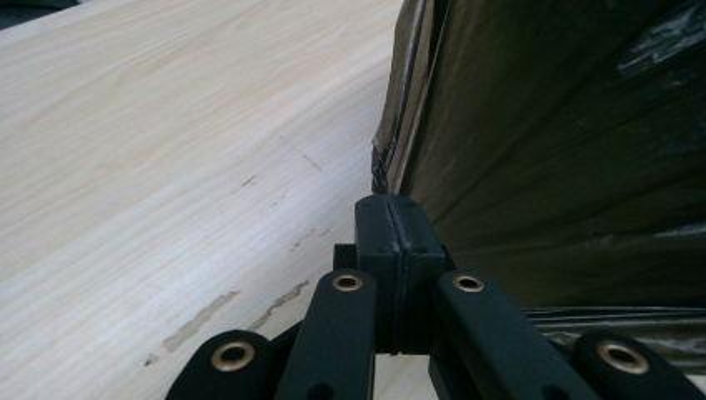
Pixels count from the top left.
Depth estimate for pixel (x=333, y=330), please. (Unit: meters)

0.060 meters

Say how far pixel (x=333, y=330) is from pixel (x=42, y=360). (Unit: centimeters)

21.0 centimeters

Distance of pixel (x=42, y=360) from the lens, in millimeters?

185 millimeters

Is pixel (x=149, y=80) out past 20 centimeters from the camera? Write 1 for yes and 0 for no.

1

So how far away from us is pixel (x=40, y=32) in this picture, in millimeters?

308 millimeters

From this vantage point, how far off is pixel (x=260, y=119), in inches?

11.1 inches

